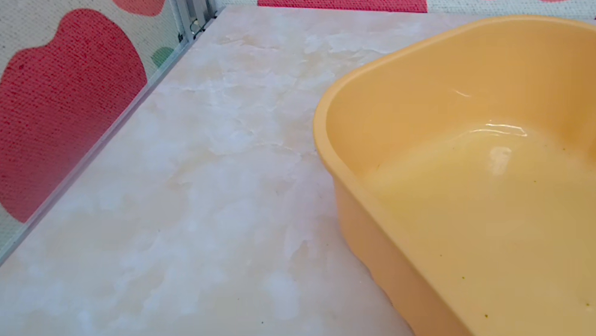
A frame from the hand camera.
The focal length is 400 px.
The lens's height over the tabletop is 16.9 centimetres.
